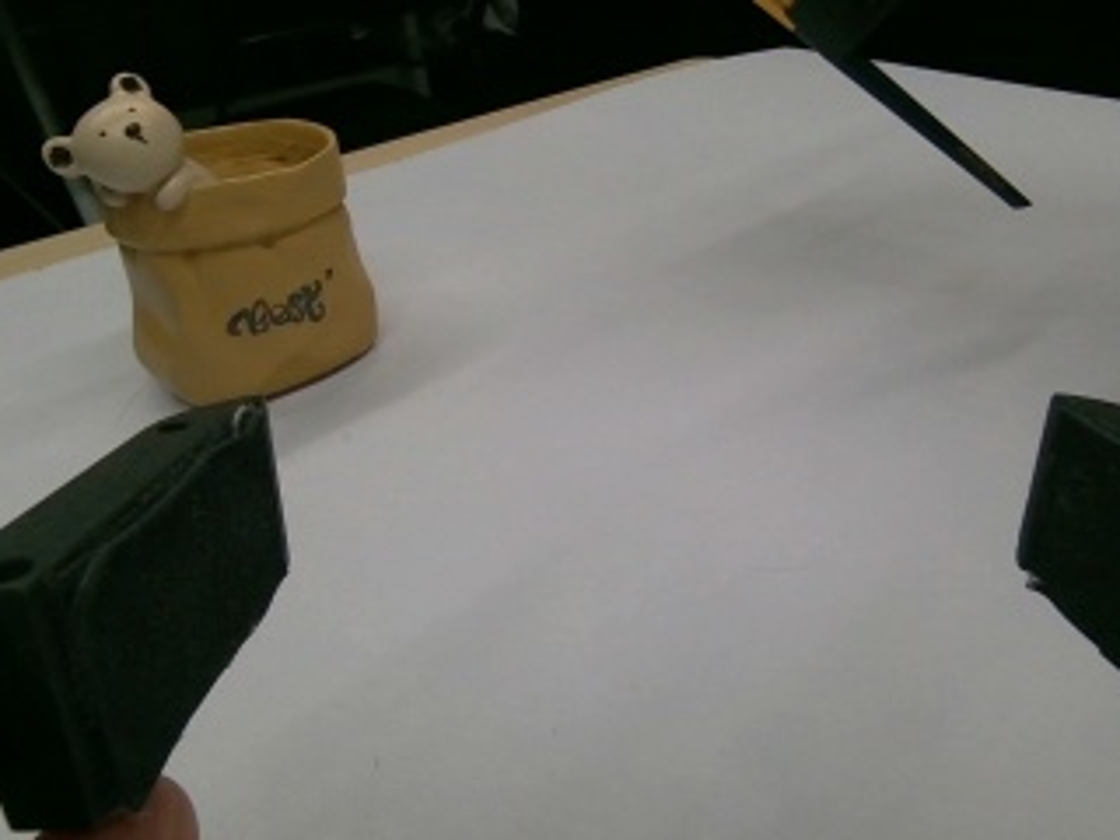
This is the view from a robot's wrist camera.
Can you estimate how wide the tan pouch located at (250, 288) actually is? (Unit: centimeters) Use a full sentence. The span of the tan pouch located at (250, 288) from edge to edge is 7.0 cm.
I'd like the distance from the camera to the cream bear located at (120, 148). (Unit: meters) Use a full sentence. The cream bear located at (120, 148) lies at roughly 0.207 m from the camera.
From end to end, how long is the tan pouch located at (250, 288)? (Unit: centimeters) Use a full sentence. The longest side of the tan pouch located at (250, 288) is approximately 10.0 cm.
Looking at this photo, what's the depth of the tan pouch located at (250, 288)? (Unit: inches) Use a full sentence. The camera sees the tan pouch located at (250, 288) at a depth of 9.6 in.
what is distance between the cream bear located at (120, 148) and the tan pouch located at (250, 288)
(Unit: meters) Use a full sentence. The distance from the cream bear located at (120, 148) to the tan pouch located at (250, 288) is 0.053 m.
